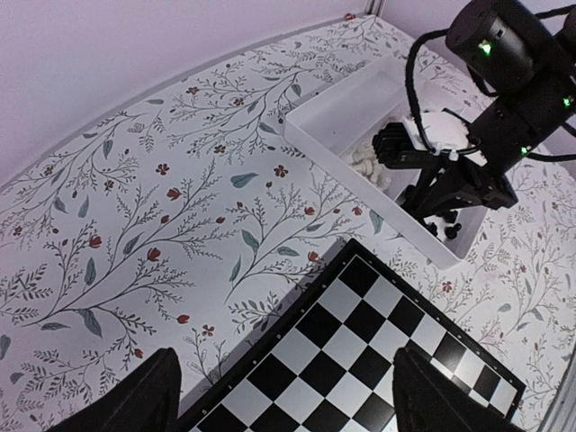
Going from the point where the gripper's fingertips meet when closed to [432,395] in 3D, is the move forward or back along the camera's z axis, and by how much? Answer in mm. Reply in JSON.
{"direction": "back", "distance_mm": 30}

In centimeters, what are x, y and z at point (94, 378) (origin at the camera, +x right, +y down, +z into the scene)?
(-18.4, 16.1, 22.7)

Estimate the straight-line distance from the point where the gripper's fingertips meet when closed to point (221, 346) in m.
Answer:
0.191

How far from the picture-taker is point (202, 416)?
0.214 metres

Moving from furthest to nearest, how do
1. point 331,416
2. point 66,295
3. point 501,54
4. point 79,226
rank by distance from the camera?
point 79,226 → point 66,295 → point 331,416 → point 501,54

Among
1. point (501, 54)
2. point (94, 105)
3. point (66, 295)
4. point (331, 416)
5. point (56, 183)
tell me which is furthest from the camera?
point (94, 105)

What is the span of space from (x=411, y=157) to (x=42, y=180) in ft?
1.421

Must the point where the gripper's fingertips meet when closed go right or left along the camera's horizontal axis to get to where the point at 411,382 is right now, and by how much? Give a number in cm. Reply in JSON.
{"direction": "right", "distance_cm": 3.7}

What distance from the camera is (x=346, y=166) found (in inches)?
13.00

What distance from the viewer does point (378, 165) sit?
355 mm

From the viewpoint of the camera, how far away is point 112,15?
298 mm

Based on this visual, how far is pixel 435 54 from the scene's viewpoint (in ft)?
1.821

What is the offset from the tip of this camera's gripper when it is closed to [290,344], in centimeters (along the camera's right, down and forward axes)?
(0.4, 6.4, 15.9)

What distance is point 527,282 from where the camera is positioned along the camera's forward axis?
0.318 metres

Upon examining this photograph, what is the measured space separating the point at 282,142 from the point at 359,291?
0.205 metres

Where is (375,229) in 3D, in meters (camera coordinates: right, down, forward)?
(0.101, 0.021, 0.334)

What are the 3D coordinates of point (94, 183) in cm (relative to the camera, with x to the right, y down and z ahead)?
(-23.4, -3.5, 32.7)

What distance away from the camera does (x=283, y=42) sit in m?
0.498

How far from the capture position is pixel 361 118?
16.39 inches

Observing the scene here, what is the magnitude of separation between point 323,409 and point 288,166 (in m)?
0.265

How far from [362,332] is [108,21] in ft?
1.536

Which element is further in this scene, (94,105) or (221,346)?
(94,105)

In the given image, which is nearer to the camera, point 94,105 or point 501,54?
point 501,54

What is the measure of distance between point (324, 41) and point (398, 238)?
39.9 cm

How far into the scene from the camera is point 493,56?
0.532 ft

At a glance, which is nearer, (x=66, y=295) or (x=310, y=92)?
(x=66, y=295)

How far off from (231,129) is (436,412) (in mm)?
376
